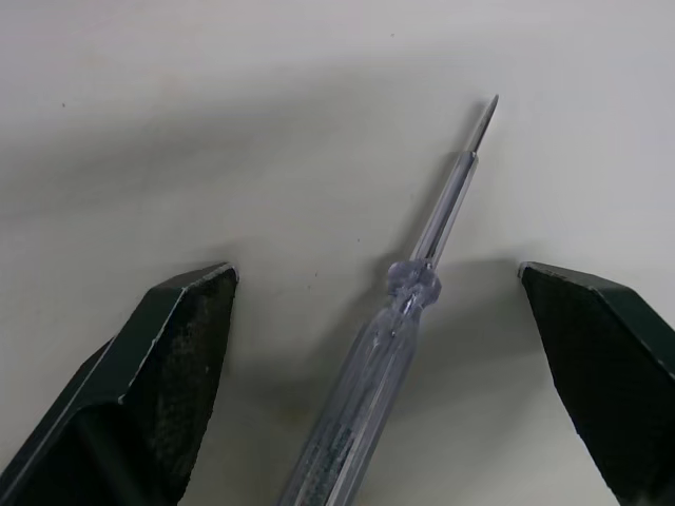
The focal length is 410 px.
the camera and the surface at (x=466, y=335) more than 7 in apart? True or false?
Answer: False.
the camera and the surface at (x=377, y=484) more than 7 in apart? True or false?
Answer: False.
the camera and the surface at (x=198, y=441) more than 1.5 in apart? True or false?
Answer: True.
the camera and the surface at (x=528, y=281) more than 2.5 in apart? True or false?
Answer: True.
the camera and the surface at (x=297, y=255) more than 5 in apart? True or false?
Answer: False.
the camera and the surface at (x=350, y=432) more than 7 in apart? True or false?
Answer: False.
